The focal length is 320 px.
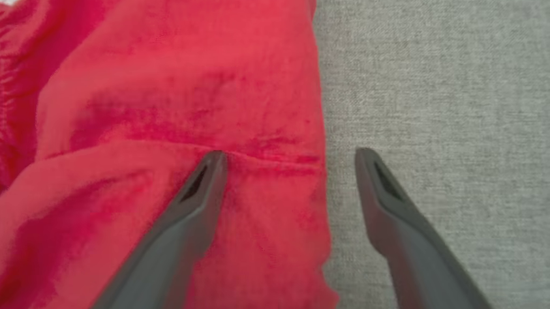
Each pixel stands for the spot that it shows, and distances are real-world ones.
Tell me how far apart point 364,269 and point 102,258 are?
0.279 ft

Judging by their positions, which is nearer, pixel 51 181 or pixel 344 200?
pixel 51 181

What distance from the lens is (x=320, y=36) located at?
0.445 feet

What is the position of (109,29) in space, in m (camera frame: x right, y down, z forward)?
(-0.053, -0.040, 0.101)

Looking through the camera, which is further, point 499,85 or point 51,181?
point 499,85

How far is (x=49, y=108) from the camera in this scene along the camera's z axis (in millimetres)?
100

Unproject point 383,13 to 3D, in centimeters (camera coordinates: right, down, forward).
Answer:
(4.7, -6.1, 13.5)

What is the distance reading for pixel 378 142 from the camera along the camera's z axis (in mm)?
124

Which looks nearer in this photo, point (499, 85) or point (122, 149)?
point (122, 149)

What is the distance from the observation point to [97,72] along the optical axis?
99 mm

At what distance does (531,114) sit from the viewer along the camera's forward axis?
12.0 cm

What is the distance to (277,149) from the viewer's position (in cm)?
10.0

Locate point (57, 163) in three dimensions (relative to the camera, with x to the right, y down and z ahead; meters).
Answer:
(-0.063, 0.003, 0.093)

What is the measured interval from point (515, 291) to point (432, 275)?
0.232 ft

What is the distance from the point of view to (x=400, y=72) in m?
0.129

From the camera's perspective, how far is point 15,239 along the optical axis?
0.090m

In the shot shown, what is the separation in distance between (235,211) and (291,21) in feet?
0.201

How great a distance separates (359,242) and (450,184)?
0.040 meters

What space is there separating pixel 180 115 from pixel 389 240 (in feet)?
0.224

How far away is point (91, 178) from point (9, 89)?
2.01 inches

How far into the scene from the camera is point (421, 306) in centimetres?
6.4
